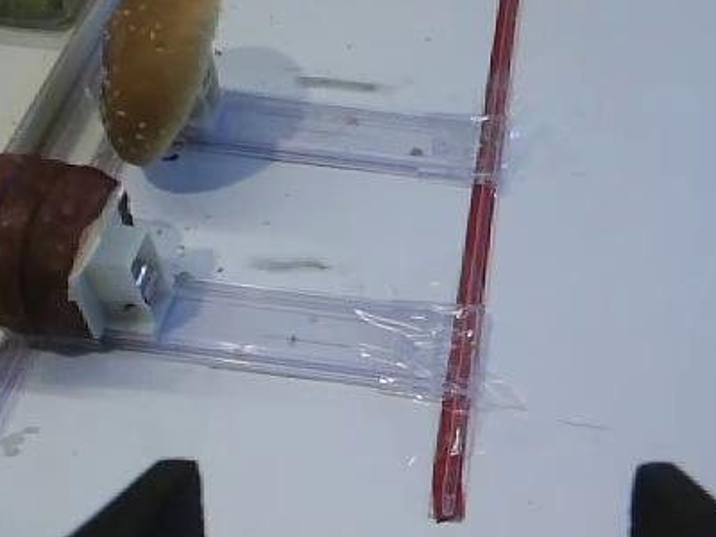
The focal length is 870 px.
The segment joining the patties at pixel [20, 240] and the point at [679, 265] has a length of 9.9in.
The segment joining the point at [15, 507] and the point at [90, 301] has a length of 2.9in.
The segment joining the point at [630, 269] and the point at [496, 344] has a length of 2.7in.
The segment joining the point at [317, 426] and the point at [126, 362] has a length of 3.1in.
